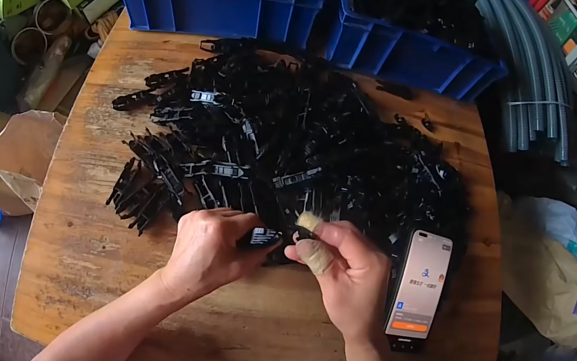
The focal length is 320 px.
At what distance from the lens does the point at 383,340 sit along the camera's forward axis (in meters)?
0.27

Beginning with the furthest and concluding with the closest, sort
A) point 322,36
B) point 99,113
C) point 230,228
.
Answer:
point 322,36
point 99,113
point 230,228

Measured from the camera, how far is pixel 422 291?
1.250ft

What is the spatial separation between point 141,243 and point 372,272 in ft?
0.90

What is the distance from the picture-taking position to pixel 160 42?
0.49 metres

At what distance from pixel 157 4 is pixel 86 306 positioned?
1.533ft

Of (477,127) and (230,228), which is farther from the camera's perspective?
(477,127)

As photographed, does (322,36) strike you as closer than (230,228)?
No

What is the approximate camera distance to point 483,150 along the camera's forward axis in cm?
54.6

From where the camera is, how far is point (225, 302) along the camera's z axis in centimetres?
35.8

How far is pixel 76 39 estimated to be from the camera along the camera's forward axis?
1.08 metres

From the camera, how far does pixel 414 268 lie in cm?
38.3

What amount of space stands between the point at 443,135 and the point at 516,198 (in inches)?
28.30

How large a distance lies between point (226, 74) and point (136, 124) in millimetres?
154

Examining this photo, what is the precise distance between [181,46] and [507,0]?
840mm

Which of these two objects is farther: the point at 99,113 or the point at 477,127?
the point at 477,127

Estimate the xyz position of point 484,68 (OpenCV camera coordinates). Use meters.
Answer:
(0.366, -0.197, 0.475)

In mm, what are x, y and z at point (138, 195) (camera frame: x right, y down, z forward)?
(-190, 20, 376)

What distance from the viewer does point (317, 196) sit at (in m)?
0.42

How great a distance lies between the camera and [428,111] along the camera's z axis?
545 mm

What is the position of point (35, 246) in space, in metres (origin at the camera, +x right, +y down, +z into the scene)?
(-0.334, 0.092, 0.323)

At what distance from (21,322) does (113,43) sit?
485mm

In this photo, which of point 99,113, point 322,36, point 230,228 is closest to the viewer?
point 230,228
